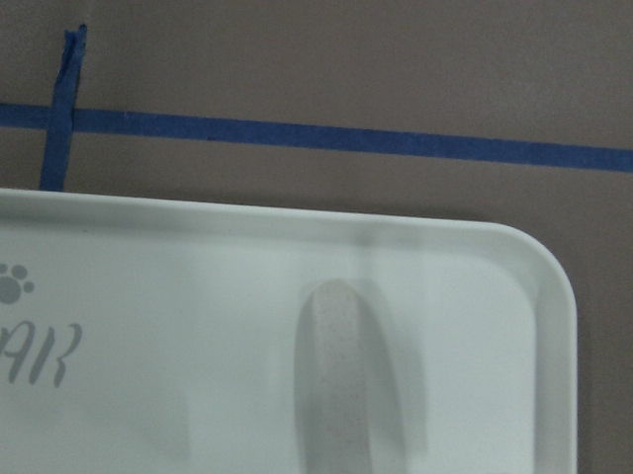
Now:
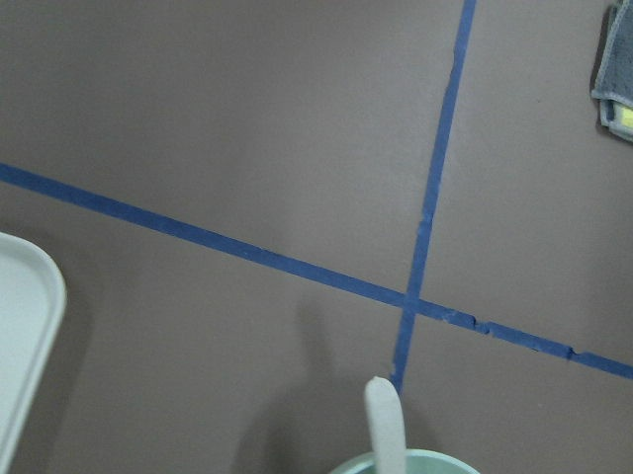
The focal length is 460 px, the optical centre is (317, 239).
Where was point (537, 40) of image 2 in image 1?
out of view
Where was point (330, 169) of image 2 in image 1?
out of view
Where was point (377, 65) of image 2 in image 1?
out of view
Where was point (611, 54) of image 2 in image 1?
out of view
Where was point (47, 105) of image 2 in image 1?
[425, 36]
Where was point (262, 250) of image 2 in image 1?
out of view
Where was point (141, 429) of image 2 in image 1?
out of view
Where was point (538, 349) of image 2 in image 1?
out of view
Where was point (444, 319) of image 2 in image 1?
out of view
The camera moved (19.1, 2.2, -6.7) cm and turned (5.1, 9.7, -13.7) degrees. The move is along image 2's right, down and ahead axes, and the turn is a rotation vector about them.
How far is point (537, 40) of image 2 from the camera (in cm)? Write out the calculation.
Match in image 1: out of view, so can't triangulate
Estimated depth ≈ 37.4 cm
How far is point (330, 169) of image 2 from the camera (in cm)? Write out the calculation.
Match in image 1: out of view, so can't triangulate
Estimated depth ≈ 31.1 cm
